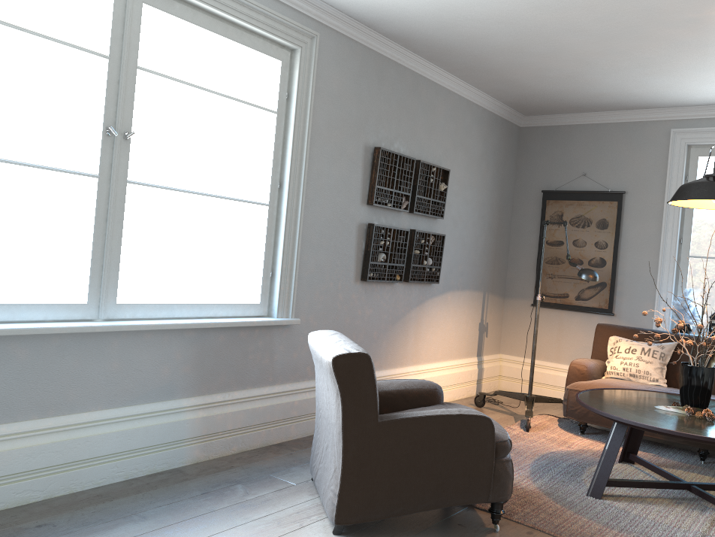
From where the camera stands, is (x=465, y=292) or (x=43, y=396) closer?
(x=43, y=396)

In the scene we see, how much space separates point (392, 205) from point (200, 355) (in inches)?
75.3

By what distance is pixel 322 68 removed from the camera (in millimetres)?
4256

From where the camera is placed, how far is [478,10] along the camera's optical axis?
4.00 meters

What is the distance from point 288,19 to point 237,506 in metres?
2.69

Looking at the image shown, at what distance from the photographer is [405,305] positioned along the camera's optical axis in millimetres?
5263

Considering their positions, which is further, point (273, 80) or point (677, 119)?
point (677, 119)

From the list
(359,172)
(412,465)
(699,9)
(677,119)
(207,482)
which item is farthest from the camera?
(677,119)

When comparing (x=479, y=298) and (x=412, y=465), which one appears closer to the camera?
(x=412, y=465)

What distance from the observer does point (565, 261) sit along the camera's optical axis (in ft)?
20.7

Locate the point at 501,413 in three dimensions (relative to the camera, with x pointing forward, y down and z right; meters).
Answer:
(5.58, 1.21, 1.21)

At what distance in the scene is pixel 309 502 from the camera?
3.21m

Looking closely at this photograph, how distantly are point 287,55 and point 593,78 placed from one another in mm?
2515

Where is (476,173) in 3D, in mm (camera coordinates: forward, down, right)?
(6023, -863, 1081)

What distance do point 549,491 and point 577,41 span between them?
2836mm

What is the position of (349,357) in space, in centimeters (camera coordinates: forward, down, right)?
(282, 38, -3)

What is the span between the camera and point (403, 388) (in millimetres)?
3540

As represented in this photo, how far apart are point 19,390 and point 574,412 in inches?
146

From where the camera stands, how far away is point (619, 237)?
6024 mm

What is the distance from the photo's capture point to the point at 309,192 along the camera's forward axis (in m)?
4.25

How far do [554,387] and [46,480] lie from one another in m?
4.68

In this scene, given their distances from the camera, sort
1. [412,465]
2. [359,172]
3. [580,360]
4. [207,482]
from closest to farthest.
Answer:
[412,465]
[207,482]
[359,172]
[580,360]

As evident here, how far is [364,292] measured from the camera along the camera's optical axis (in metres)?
4.81
